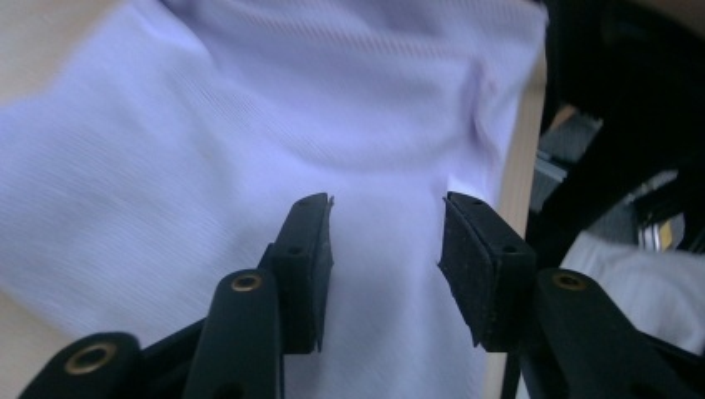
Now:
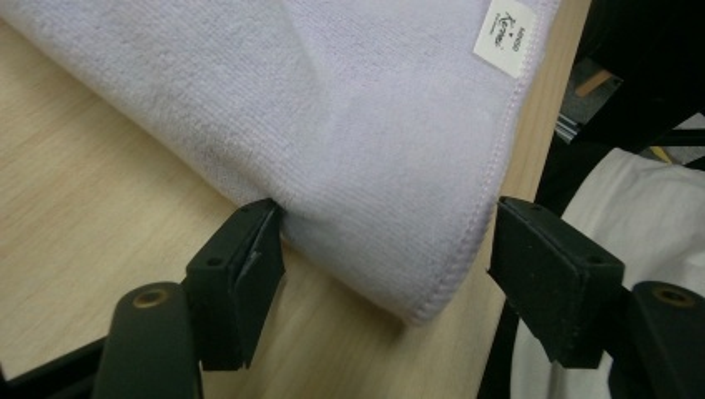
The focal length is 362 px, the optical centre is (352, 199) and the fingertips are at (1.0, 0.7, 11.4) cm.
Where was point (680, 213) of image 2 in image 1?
[645, 305]
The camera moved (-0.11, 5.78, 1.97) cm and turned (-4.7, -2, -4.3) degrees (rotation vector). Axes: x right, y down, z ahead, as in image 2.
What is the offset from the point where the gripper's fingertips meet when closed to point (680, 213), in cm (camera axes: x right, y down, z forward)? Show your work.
Same point in image 1: (645, 305)
Lens distortion: small
Without the rotation = (645, 305) rotated by (4.7, 2, 4.3) degrees = (652, 298)
Parallax in y = 298 - 213 = 85 px
Pixels from centre = 298 - 199 = 99 px
Depth = (focal length * move down - pixels from centre * move ahead) / parallax = (362 * 5.78 - 99 * 1.97) / 85 = (2092.36 - 195.03) / 85 = 1897.33 / 85 = 22.3 cm
Right of the camera ≈ 20.4 cm
Down from the camera ≈ 0.9 cm
From the fingertips = (right, down, depth) - fingertips = (20.4, 0.9, 22.3) - (1.0, 0.7, 11.4) = (19.4, 0.2, 10.9) cm
Between the fingers? no
